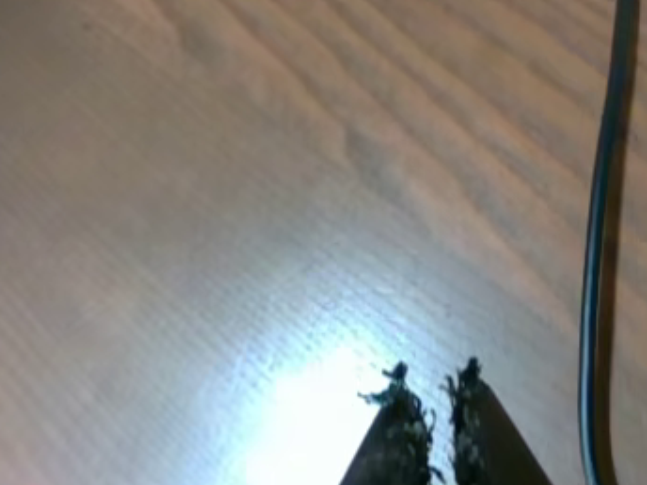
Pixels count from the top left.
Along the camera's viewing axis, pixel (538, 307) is 7.3 inches out.
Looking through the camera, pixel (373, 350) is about 8.2 inches away.
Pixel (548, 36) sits 7.2 inches from the camera.
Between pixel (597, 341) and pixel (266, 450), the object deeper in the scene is pixel (266, 450).
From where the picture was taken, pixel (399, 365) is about 8.0 inches away.
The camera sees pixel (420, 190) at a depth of 7.9 inches.
